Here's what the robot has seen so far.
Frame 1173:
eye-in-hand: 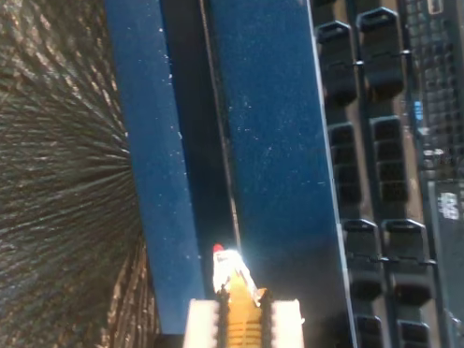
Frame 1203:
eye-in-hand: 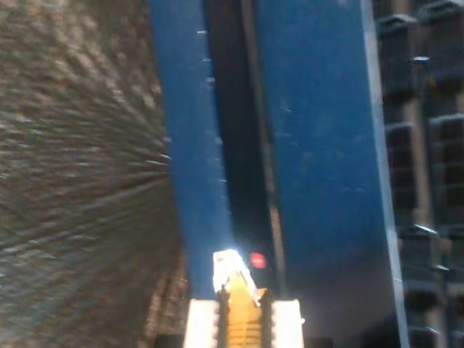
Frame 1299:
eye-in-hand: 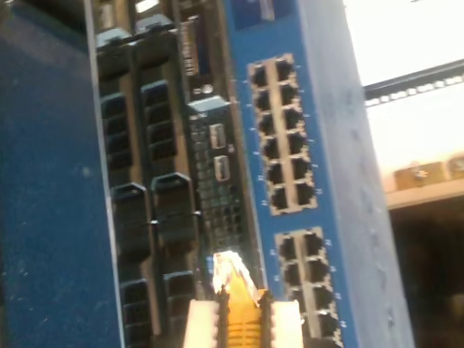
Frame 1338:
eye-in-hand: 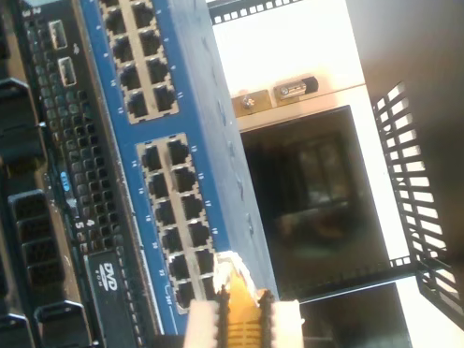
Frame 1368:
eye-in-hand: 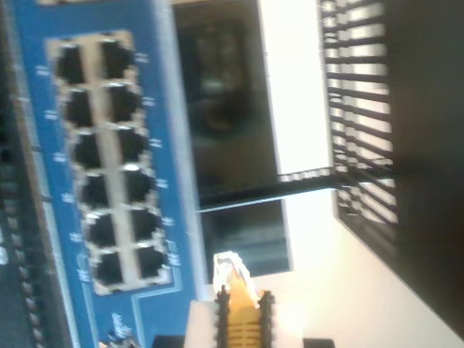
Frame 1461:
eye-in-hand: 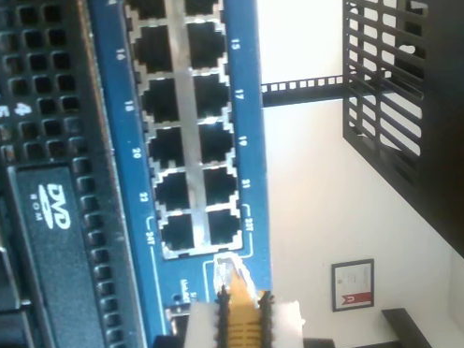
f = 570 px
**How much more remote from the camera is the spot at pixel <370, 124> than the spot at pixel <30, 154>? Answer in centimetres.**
That's about 37.7 centimeters.

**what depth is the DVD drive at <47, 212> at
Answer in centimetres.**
Roughly 15.5 centimeters from the viewpoint.

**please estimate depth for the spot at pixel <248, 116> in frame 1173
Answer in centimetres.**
Roughly 47.7 centimeters from the viewpoint.

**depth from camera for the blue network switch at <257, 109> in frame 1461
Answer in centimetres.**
I'd say 16.4 centimeters.

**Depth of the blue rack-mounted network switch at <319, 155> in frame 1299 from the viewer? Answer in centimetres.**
Approximately 30.5 centimeters.

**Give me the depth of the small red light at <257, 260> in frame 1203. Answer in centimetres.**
It's 39.4 centimeters away.

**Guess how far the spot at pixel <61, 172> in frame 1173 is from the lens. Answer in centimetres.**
31.5 centimeters from the camera.

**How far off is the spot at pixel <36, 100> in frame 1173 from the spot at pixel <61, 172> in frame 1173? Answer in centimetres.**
Roughly 4.0 centimeters in a straight line.

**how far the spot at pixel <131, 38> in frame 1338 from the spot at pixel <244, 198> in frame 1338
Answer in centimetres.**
Close to 16.4 centimeters.

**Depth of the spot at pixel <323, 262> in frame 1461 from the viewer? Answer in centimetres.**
Depth: 395.1 centimeters.

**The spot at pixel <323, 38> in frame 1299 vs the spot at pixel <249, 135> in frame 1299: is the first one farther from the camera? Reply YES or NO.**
YES

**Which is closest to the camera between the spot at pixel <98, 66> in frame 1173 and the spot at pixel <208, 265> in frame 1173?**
The spot at pixel <98, 66> in frame 1173.

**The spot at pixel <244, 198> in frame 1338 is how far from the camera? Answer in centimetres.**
41.4 centimeters, roughly.

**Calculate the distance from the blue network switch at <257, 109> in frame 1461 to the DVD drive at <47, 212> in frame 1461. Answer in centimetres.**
That's roughly 6.4 centimeters.

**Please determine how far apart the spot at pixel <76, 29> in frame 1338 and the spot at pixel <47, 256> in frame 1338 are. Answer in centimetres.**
That's roughly 10.9 centimeters.

